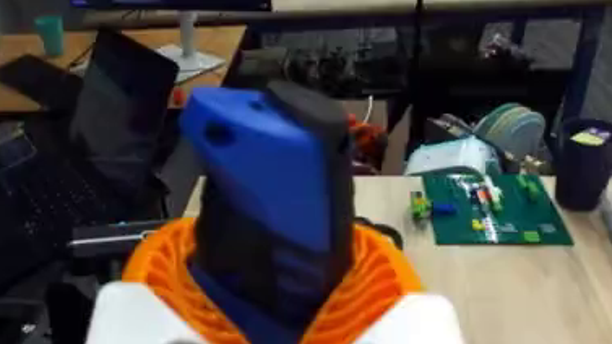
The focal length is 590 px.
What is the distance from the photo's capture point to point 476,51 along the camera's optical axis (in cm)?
280.8

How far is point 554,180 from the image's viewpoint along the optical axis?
895mm

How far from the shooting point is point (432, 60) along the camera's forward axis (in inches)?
106.96

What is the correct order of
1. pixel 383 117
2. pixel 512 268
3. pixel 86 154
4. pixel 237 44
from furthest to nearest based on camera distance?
pixel 237 44 > pixel 383 117 > pixel 86 154 > pixel 512 268

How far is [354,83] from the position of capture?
2958mm

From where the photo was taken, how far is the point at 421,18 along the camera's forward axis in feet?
7.082

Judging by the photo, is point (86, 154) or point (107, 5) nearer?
point (86, 154)

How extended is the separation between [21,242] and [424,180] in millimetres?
599

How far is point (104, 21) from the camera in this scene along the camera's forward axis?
2.069 metres

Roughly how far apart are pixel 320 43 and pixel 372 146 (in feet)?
7.578

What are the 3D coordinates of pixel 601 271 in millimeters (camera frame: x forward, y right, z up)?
(730, 349, -120)

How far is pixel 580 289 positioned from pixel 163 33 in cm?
154.0

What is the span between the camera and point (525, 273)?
0.728 metres

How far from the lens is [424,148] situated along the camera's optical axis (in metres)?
1.057

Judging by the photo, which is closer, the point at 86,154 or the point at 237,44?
the point at 86,154

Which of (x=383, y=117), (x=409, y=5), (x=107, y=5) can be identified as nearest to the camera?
(x=383, y=117)

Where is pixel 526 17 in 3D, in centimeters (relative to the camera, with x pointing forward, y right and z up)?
(221.1, 77.9, 54.9)

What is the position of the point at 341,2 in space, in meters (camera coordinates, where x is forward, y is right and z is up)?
(2.218, 0.126, 0.617)

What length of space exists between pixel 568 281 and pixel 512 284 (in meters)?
0.065

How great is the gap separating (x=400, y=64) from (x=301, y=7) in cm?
105.9

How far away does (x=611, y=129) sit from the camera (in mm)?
822

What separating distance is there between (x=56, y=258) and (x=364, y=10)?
5.457 ft

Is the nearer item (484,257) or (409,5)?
(484,257)
